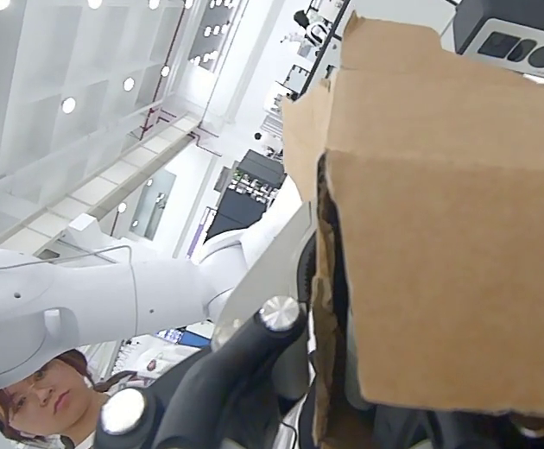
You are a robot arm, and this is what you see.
**Question:** What is the distance between point (435, 439) and point (243, 15), measured point to point? Answer in metres.
**Answer:** 6.985

**Question:** What is the distance between point (130, 268) and point (200, 193), measured point to point? Answer in metres.
**Answer:** 5.895

**Question:** What is the distance between point (509, 60) and point (183, 410), measured point to point? Answer in metres.
**Answer:** 0.228

**Question:** what is distance of point (243, 15) to the camera
Answer in metres.
**Answer:** 6.223

**Question:** Estimate the distance from the camera to point (435, 439). Answer in metres.
**Answer:** 0.063

